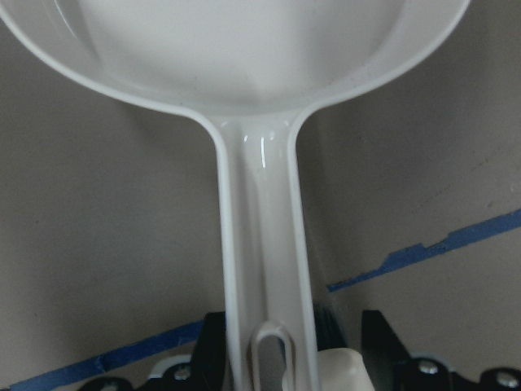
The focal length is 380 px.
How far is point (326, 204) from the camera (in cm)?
21.3
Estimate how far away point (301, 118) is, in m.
0.14
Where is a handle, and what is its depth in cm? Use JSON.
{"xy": [266, 273], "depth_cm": 14.0}
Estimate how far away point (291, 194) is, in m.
0.14
